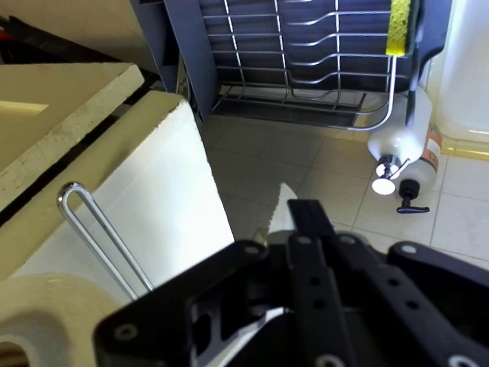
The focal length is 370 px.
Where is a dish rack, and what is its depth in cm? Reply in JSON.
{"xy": [284, 60], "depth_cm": 60.3}
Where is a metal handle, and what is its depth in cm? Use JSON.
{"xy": [71, 187], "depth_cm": 23.0}
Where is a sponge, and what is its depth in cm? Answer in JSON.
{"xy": [392, 50], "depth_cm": 36.7}
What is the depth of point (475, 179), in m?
0.597
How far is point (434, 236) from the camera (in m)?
0.541
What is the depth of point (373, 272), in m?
0.101
